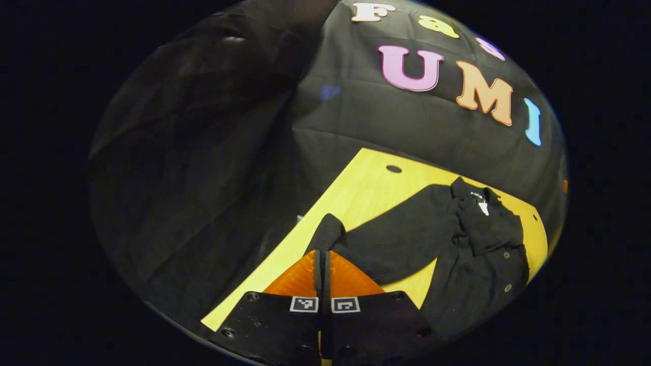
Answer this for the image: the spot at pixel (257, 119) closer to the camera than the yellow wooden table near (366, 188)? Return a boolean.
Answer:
false
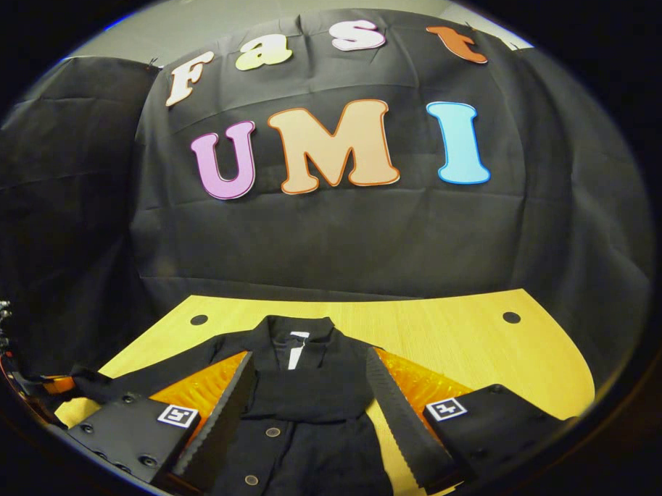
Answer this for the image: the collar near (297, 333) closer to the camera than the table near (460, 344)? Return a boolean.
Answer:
false
